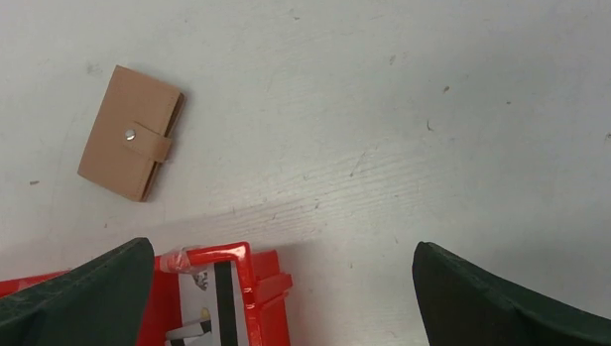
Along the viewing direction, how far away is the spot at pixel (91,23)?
41.8 cm
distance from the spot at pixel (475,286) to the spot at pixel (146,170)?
31.6 cm
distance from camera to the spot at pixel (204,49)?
37.8 cm
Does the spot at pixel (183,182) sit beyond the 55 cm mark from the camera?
Nope
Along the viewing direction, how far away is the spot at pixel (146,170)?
36.1 cm
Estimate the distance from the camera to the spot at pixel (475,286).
10.1 cm
